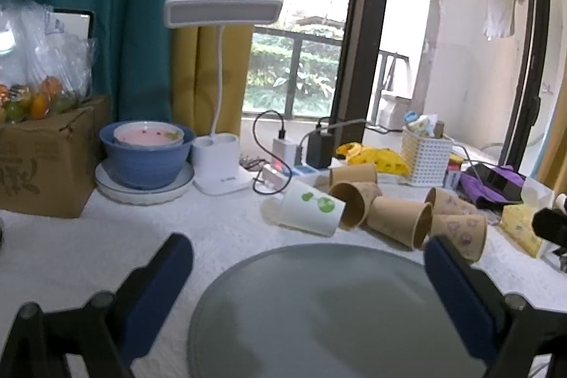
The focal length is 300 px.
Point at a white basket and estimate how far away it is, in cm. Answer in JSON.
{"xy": [426, 156], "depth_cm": 61.8}
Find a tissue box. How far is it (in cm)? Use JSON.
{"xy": [516, 218], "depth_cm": 43.7}
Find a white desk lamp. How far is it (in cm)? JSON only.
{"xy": [220, 174], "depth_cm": 51.1}
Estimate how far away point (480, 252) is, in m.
0.35
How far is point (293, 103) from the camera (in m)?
2.14
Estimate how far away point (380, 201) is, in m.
0.44
